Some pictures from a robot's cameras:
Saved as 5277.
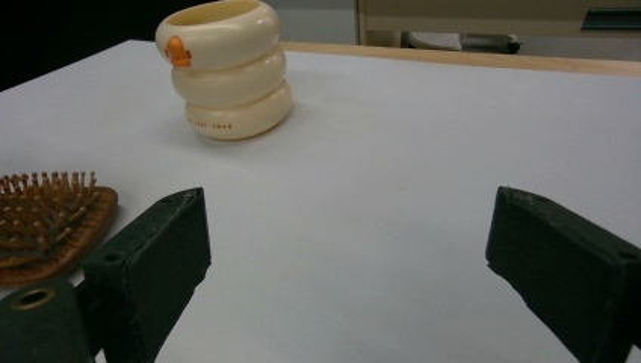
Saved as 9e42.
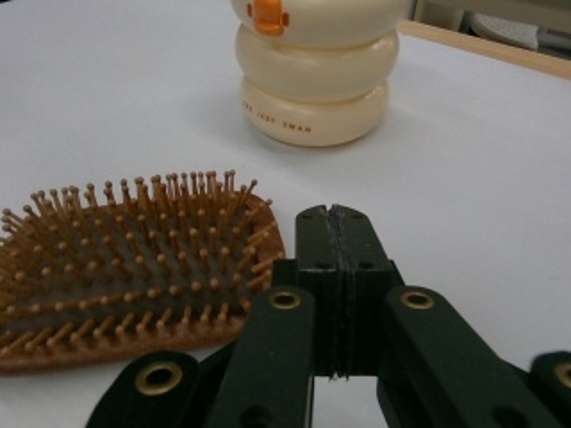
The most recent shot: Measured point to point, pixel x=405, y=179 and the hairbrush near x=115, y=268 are 16.6 centimetres apart.
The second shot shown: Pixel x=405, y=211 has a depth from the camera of 21.5 centimetres.
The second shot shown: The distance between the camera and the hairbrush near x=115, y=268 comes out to 16.4 centimetres.
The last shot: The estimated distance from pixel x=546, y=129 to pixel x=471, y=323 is 18.2 centimetres.
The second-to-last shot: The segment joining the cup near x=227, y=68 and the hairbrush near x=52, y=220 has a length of 15.9 centimetres.
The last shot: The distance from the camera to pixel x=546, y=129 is 26.9 centimetres.
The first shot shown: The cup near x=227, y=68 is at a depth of 26.0 centimetres.
